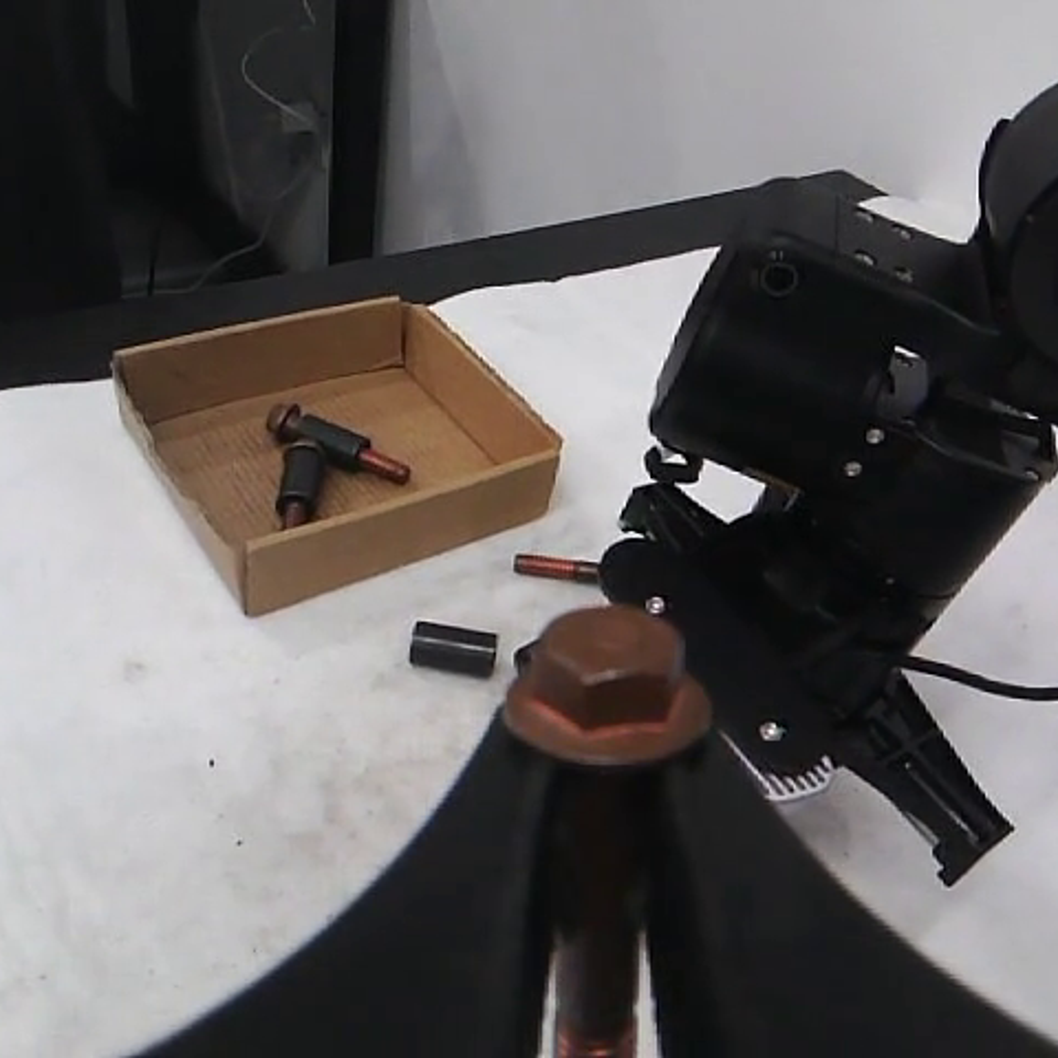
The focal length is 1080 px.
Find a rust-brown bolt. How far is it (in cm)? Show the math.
Pixel: (347, 450)
Endpoints: (269, 413), (409, 478)
Apparent span = sqrt((409 - 269)^2 + (478 - 413)^2) = 154 px
Physical span ≈ 7.7 cm
Distance from the camera = focal length * physical span / apparent span = 1080 * 7.7 / 154 = 54.0 cm
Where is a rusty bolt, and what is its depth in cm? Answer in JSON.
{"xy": [607, 693], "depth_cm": 9.7}
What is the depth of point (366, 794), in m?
0.390
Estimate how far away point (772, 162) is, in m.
1.025
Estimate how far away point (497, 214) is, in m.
1.438
